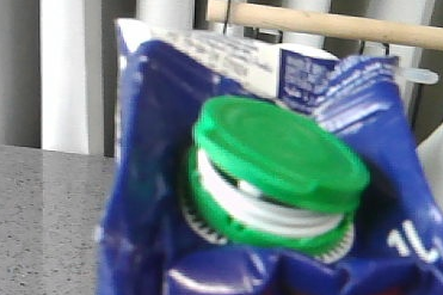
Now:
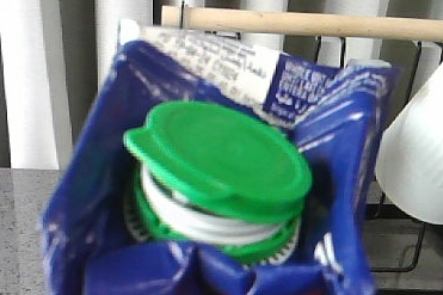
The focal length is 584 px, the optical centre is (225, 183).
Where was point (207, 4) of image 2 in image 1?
[249, 1]
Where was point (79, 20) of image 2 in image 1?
[121, 8]
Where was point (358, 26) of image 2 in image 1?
[404, 34]
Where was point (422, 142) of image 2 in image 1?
out of view
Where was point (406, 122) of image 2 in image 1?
out of view
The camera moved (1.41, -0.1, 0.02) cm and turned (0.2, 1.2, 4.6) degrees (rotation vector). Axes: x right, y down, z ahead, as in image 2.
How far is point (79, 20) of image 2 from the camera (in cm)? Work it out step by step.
In image 1: (121, 8)
Lens distortion: small
Without the rotation = (121, 8) rotated by (-0.2, -1.2, -4.6) degrees = (95, 19)
Disparity in x = 95 - 79 = 16 px
Pixels from centre = 95 - 225 = -130 px
Depth = (focal length * move right - pixels from centre * move ahead) / disparity = (584 * 1.41 - (-130) * 0.02) / 16 = (823.44 - (-2.6)) / 16 = 826.04 / 16 = 51.6 cm
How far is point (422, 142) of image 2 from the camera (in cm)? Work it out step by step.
In image 1: out of view, so can't triangulate
Estimated depth ~ 34.5 cm
